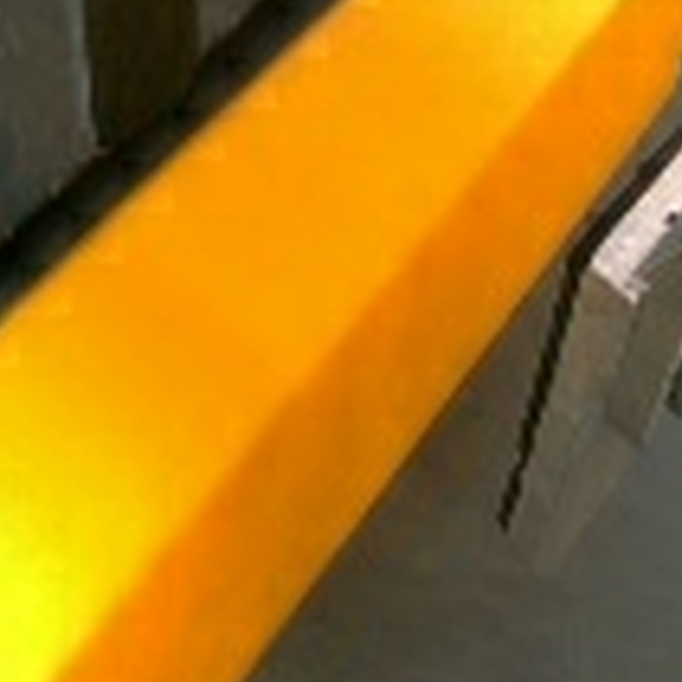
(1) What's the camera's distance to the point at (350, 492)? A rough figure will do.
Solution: 16cm
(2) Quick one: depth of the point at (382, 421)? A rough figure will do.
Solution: 16cm
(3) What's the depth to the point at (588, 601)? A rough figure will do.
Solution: 16cm
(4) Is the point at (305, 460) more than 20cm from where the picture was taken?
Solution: No
